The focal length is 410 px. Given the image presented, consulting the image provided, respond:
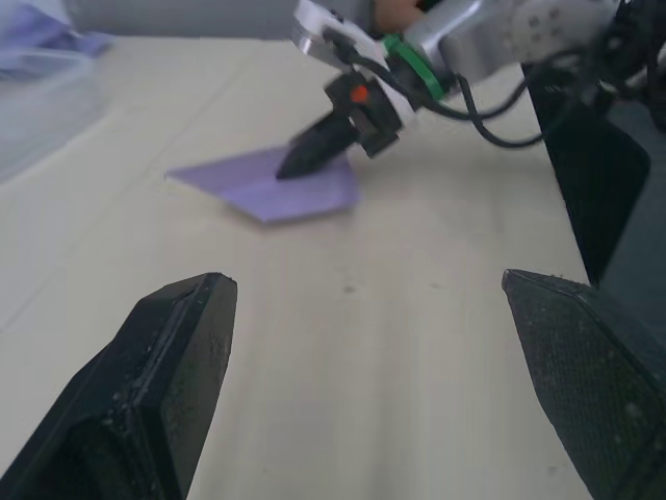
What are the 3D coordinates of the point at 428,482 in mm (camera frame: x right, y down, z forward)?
(46, 112, 195)

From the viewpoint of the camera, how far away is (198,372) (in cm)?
7.1

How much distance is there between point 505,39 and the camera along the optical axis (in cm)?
29.1

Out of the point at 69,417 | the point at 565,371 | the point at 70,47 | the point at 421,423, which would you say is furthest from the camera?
the point at 70,47

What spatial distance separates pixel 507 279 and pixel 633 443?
4.7 cm

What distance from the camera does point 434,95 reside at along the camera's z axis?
0.31m

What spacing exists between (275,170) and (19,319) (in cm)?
22.2

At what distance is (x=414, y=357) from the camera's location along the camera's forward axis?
24.5 centimetres

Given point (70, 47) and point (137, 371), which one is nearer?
point (137, 371)

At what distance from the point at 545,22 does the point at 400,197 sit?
0.16m

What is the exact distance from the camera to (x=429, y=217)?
13.21 inches

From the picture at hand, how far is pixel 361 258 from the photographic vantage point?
30.5cm

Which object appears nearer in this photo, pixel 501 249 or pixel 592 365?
pixel 592 365

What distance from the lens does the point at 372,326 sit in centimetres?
26.2

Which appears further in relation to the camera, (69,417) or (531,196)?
(531,196)

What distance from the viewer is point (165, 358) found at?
0.06 meters

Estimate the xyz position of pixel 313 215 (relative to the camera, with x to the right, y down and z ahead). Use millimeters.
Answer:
(-16, -28, 339)

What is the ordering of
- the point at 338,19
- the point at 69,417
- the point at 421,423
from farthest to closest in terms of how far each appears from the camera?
the point at 338,19 → the point at 421,423 → the point at 69,417

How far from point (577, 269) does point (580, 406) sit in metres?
0.26

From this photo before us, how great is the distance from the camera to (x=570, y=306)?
74mm

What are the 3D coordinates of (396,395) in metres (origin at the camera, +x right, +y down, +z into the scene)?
(0.035, 0.082, 0.229)

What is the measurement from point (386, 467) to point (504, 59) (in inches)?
11.20

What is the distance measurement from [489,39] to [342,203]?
0.16m
